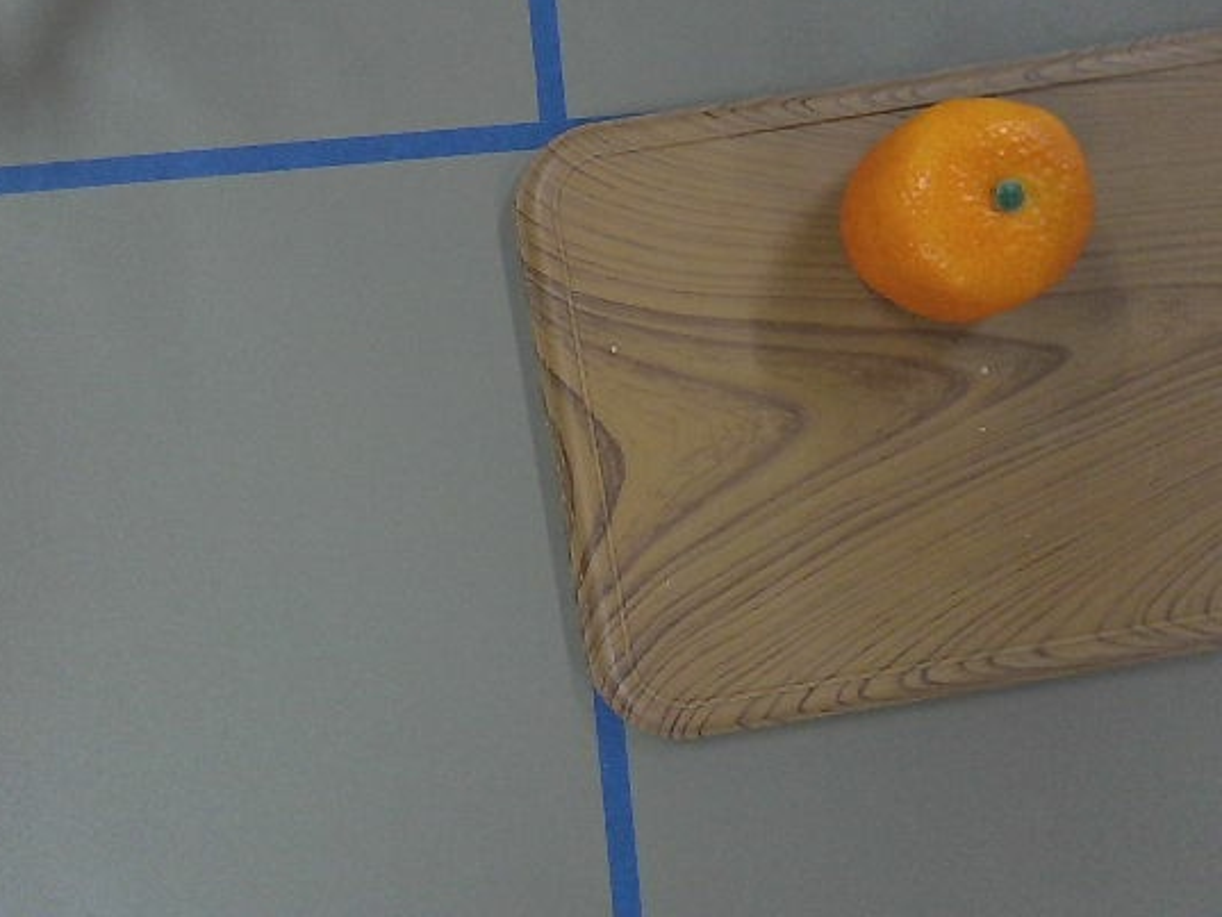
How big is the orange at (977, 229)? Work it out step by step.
Actual span ≈ 6.8 cm
Endpoints: (919, 113), (1016, 306)
Span in pixels = √((1016 - 919)² + (306 - 113)²) = 216 px
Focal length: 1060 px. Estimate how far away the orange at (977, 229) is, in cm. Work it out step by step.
Depth = focal length × actual span / span in pixels = 1060 × 6.8 / 216 = 33.4 cm
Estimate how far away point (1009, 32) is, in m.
0.39
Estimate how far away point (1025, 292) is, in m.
0.33
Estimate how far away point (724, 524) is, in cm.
36.7
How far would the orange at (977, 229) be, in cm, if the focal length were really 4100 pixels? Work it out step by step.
Depth = focal length × actual span / span in pixels = 4100 × 6.8 / 216 = 129.1 cm
